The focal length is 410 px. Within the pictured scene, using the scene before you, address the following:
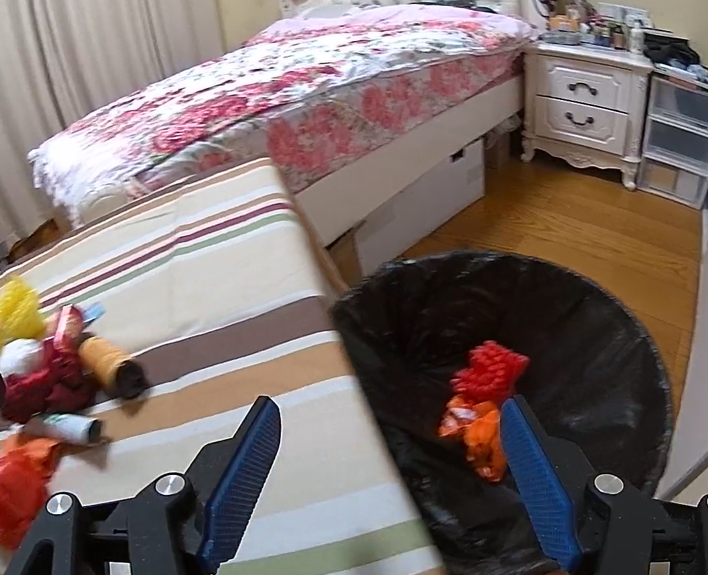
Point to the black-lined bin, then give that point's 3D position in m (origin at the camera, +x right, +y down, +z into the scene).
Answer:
(589, 297), at (0.194, 0.007, 0.300)

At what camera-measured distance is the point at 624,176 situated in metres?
1.383

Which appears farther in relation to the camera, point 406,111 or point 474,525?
point 406,111

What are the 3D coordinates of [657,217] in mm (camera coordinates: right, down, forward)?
(1152, -282, 1231)

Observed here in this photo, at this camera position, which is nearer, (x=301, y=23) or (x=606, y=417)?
(x=606, y=417)

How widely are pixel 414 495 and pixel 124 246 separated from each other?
13.00 inches

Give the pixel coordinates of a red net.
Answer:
[490,371]

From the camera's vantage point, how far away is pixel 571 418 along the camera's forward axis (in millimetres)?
283

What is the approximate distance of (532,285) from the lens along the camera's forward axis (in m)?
0.338

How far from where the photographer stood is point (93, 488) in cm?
16.1

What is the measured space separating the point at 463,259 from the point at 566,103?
1.456 metres

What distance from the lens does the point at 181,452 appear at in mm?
171

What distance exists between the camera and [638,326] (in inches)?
10.00

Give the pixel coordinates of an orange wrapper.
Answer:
(475, 437)

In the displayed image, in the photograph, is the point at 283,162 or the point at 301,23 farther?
the point at 301,23

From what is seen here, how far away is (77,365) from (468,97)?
1.336m

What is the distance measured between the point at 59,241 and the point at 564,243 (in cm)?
132.9

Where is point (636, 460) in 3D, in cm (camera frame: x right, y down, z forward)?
(17.8, 11.0, 19.7)

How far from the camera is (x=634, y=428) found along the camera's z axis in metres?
0.222

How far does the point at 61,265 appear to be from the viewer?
35.6cm
